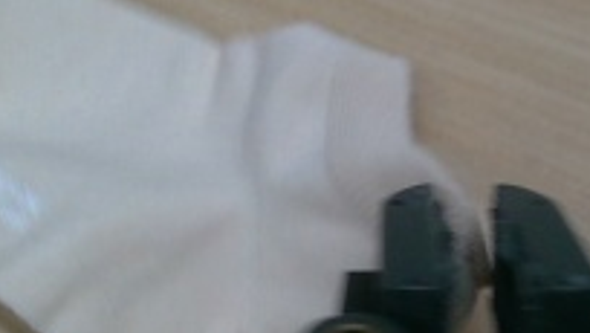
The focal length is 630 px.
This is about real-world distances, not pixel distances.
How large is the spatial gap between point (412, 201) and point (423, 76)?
7.0cm

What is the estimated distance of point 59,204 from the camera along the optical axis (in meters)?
0.141

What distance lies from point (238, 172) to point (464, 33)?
0.068 metres

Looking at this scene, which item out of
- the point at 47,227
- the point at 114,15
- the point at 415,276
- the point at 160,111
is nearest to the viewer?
the point at 415,276

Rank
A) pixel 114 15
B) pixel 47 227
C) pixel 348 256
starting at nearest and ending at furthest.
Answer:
1. pixel 348 256
2. pixel 47 227
3. pixel 114 15

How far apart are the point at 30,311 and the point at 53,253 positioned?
0.011 meters

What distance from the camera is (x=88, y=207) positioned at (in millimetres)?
138

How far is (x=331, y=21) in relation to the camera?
0.554 ft

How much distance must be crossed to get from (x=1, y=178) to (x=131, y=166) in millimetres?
29

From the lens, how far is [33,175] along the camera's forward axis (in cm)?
15.0

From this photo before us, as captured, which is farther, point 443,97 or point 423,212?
point 443,97

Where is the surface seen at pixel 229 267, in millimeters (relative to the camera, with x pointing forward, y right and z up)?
(121, -12, -19)

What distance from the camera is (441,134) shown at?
14.2cm

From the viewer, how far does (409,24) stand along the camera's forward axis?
162mm

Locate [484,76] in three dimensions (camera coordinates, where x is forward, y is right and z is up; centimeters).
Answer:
(14.9, 4.6, 2.2)

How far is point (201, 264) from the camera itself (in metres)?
0.123

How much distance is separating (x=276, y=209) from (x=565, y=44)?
83 mm

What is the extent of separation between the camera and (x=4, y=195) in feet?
0.483

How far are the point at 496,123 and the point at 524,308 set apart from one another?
3.08 inches

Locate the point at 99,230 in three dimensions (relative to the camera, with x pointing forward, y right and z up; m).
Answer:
(0.133, -0.037, -0.013)

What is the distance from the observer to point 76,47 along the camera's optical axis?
0.588 feet

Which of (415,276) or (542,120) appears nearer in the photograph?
(415,276)

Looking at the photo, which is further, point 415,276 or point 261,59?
point 261,59
